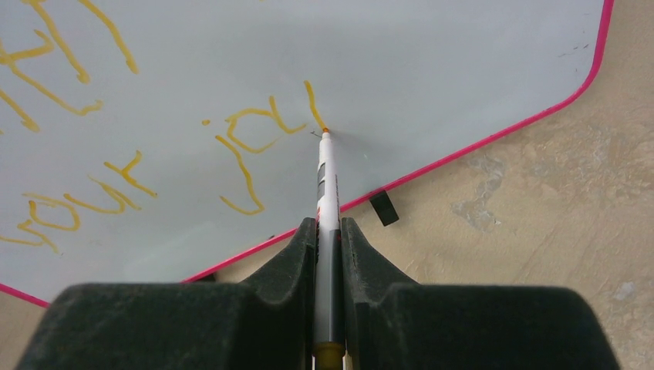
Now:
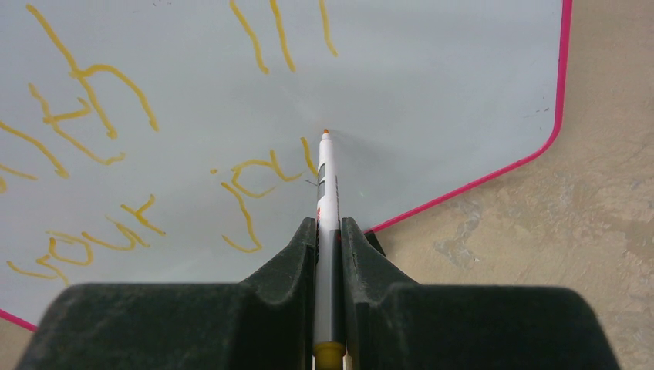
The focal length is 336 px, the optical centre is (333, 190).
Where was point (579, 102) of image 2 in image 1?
[622, 43]
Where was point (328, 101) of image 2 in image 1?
[335, 37]
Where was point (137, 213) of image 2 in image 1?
[123, 171]
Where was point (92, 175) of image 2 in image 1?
[67, 128]
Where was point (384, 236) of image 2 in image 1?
[397, 196]
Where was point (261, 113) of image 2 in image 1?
[257, 52]
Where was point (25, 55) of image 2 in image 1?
out of view
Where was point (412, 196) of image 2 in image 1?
[430, 152]
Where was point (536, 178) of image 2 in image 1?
[567, 132]
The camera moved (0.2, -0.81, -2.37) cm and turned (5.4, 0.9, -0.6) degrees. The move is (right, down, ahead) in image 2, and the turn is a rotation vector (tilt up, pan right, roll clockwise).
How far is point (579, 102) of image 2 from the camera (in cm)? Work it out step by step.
Match in image 1: (622, 43)
Lens distortion: small
With the camera's turn undone = (622, 43) rotated by (-5.4, -0.9, 0.6) degrees = (604, 84)
Disparity in x = 604 - 579 = 25 px
Pixels from centre = 604 - 333 = 271 px
Depth = (focal length * move right - pixels from centre * move ahead) / disparity = (336 * 0.2 - 271 * (-2.37)) / 25 = (67.2 - (-642.27)) / 25 = 709.47 / 25 = 28.4 cm
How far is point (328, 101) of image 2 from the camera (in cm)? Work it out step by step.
Match in image 1: (335, 37)
Lens distortion: small
With the camera's turn undone = (335, 37) rotated by (-5.4, -0.9, 0.6) degrees = (331, 74)
Disparity in y = 74 - 101 = -27 px
Pixels from centre = 74 - 190 = -116 px
Depth = (focal length * move down - pixels from centre * move ahead) / disparity = (336 * (-0.81) - (-116) * (-2.37)) / (-27) = (-272.16 - 274.92) / (-27) = -547.08 / (-27) = 20.3 cm
